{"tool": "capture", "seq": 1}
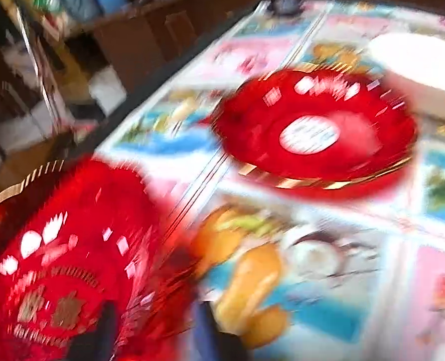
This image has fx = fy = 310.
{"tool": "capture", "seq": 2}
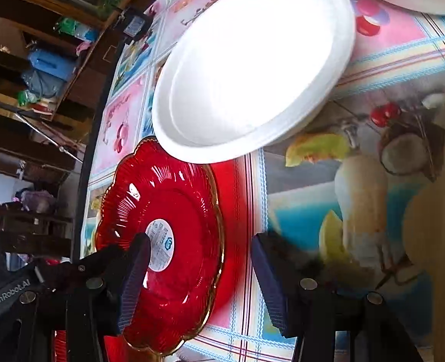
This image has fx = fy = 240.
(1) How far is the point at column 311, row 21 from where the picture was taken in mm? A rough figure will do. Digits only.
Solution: 104
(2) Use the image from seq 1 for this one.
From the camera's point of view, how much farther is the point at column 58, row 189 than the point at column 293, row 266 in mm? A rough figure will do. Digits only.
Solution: 39
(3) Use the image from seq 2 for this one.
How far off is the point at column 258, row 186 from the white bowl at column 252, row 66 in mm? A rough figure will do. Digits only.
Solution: 90
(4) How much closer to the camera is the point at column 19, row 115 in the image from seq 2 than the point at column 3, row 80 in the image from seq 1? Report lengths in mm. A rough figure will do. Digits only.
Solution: 1315
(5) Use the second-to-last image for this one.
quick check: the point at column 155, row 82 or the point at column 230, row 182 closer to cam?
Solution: point at column 230, row 182
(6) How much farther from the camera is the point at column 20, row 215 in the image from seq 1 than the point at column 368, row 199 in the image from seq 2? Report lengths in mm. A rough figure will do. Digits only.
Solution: 105
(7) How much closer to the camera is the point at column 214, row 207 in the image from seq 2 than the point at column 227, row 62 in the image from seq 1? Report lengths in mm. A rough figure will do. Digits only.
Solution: 248
